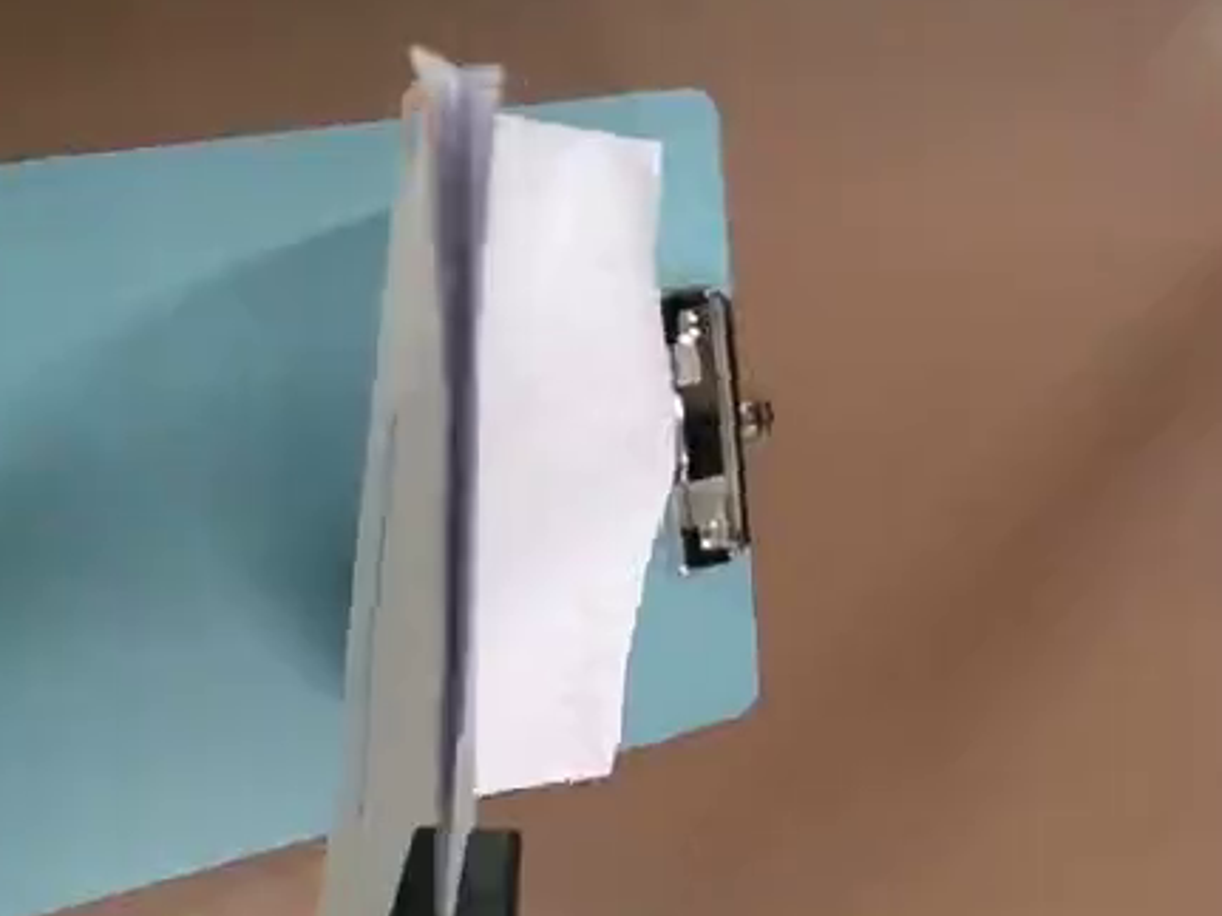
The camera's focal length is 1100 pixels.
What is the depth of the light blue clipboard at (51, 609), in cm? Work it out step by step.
Physical size ≈ 22.4 cm
Opposite edges: (2, 164), (84, 900)
Apparent size = √((84 - 2)² + (900 - 164)²) = 741 px
Distance from the camera = focal length × physical size / apparent size = 1100 × 22.4 / 741 = 33.3 cm
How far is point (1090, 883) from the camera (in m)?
0.50
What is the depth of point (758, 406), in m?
0.39
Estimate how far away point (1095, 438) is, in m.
0.44
